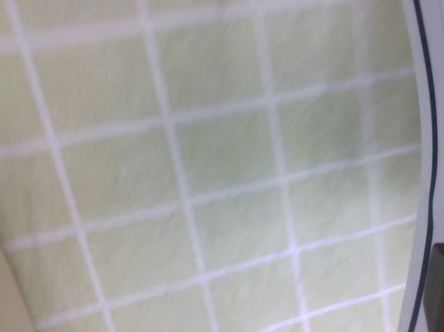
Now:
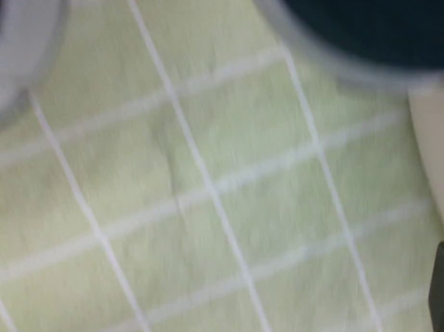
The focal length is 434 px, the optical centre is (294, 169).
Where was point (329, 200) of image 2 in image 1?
[344, 52]
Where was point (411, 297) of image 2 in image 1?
[395, 155]
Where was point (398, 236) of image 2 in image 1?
[394, 98]
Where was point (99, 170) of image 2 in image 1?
out of view
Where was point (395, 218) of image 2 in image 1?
[394, 81]
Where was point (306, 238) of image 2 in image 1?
[319, 83]
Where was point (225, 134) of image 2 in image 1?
out of view
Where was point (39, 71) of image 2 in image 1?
out of view
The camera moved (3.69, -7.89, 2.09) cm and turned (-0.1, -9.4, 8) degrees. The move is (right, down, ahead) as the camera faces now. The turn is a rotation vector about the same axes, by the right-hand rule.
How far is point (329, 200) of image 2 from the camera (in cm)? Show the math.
Match in image 1: (344, 52)
Lens distortion: small
Corrected for the turn = (344, 52) rotated by (0.1, 9.4, -8) degrees = (400, 37)
Parallax in y = 37 - 200 = -163 px
Pixels from centre = 37 - 169 = -132 px
Depth = (focal length × move down - pixels from centre × move ahead) / parallax = (434 × (-7.89) - (-132) × 2.09) / (-163) = (-3424.26 - (-275.88)) / (-163) = -3148.38 / (-163) = 19.3 cm
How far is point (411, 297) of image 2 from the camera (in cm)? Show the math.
Match in image 1: (395, 155)
Lens distortion: small
Corrected for the turn = (395, 155) rotated by (0.1, 9.4, -8) degrees = (470, 134)
Parallax in y = 134 - 297 = -163 px
Pixels from centre = 134 - 169 = -35 px
Depth = (focal length × move down - pixels from centre × move ahead) / parallax = (434 × (-7.89) - (-35) × 2.09) / (-163) = (-3424.26 - (-73.15)) / (-163) = -3351.11 / (-163) = 20.6 cm
